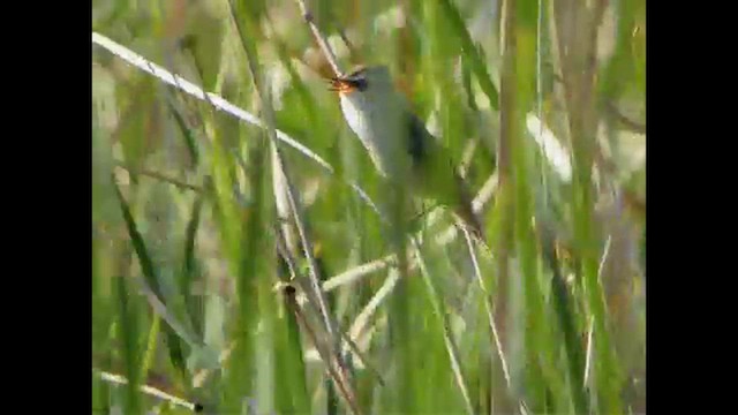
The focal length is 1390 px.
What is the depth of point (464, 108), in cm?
74.7
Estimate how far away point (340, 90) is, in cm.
74.6
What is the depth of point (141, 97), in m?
0.751
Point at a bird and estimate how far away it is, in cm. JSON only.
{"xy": [403, 141], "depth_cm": 74.6}
